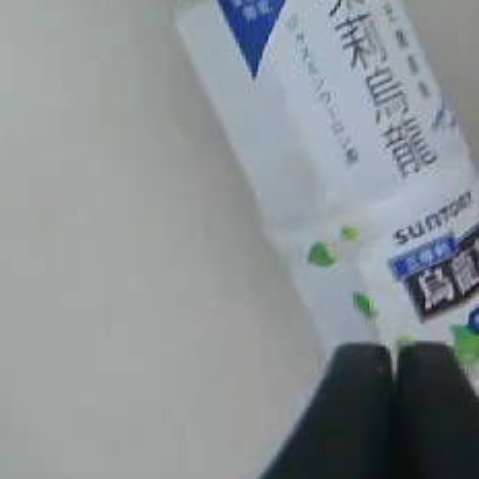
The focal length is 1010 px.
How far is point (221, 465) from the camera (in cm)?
33.8
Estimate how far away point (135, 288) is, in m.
0.327
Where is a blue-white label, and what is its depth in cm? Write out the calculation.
Position in the image: (362, 145)
Edges: (261, 199), (452, 115)
Span in the image = √((452 - 261)² + (199 - 115)²) = 209 px
True span ≈ 5.8 cm
Distance from the camera = focal length · true span / span in the image = 1010 · 5.8 / 209 = 28.0 cm
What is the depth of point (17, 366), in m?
0.322
